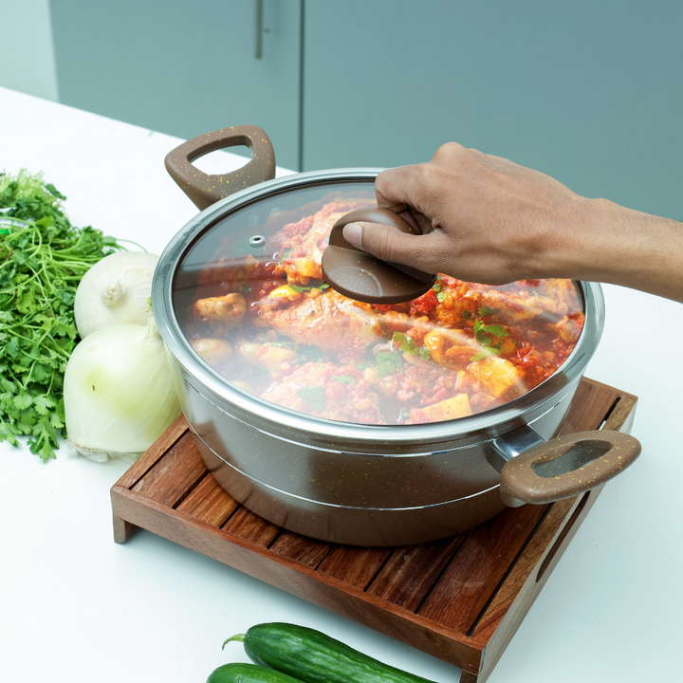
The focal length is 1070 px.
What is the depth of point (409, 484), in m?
0.61
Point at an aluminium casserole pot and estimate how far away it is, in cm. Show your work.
Location: (364, 369)
Opposite edges: (159, 259), (592, 487)
Apparent size = √((592 - 159)² + (487 - 259)²) = 489 px
Physical size ≈ 29.3 cm
Distance = focal length × physical size / apparent size = 1070 × 29.3 / 489 = 64.1 cm
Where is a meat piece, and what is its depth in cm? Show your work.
Location: (323, 323)
Opposite edges: (259, 311), (380, 333)
Apparent size = √((380 - 259)² + (333 - 311)²) = 123 px
Physical size ≈ 7.5 cm
Distance = focal length × physical size / apparent size = 1070 × 7.5 / 123 = 65.2 cm
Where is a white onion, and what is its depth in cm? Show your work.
Location: (119, 393)
Opposite edges: (101, 459), (151, 317)
Apparent size = √((151 - 101)² + (459 - 317)²) = 151 px
Physical size ≈ 10.5 cm
Distance = focal length × physical size / apparent size = 1070 × 10.5 / 151 = 74.4 cm
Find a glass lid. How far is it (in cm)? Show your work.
Location: (355, 340)
Opposite edges: (175, 280), (560, 365)
Apparent size = √((560 - 175)² + (365 - 280)²) = 394 px
Physical size ≈ 24.1 cm
Distance = focal length × physical size / apparent size = 1070 × 24.1 / 394 = 65.4 cm
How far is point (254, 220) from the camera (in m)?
0.73
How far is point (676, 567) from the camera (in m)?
0.72
